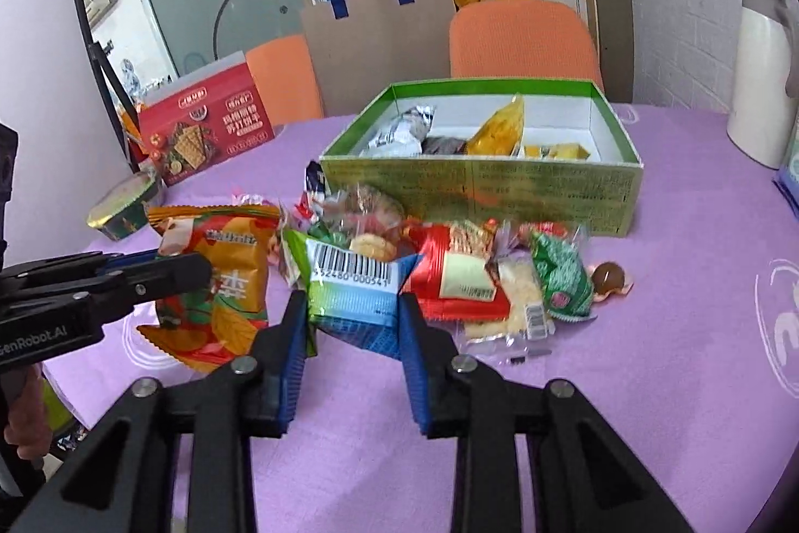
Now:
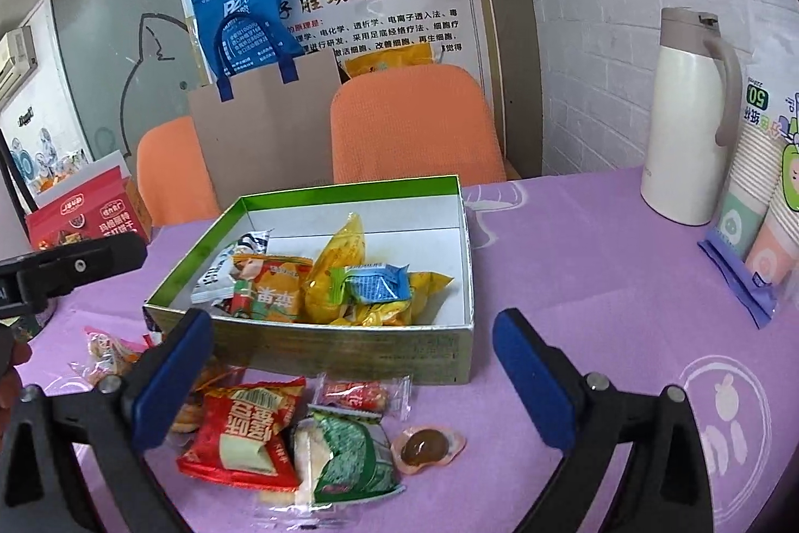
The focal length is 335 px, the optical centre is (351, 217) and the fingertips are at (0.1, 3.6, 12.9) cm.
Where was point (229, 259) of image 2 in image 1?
[403, 123]
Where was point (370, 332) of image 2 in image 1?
[569, 164]
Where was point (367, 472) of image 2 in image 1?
[582, 283]
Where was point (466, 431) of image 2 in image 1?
[633, 271]
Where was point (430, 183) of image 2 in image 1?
[568, 85]
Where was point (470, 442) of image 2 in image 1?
[637, 281]
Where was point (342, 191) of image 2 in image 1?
[490, 84]
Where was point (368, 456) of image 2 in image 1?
[582, 267]
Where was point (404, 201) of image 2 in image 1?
[546, 99]
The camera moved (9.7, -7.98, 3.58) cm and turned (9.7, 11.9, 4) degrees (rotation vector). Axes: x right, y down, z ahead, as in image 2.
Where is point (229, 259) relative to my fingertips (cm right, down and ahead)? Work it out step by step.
Same point in image 1: (403, 123)
Lens distortion: too large to triangulate
Estimated depth ≈ 31.2 cm
Right of the camera ≈ -12.0 cm
Down from the camera ≈ 4.2 cm
From the fingertips = (right, down, depth) - fingertips = (-12.0, 4.2, 31.2) - (0.1, 3.6, 12.9) = (-12.1, 0.6, 18.3) cm
Between the fingers? no
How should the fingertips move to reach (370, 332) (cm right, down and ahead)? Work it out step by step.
Same point in image 1: (569, 164)
Lens distortion: too large to triangulate
Estimated depth ≈ 19.4 cm
Right of the camera ≈ 1.2 cm
Down from the camera ≈ 7.0 cm
From the fingertips = (right, down, depth) - fingertips = (1.2, 7.0, 19.4) - (0.1, 3.6, 12.9) = (1.1, 3.4, 6.5) cm
Between the fingers? no
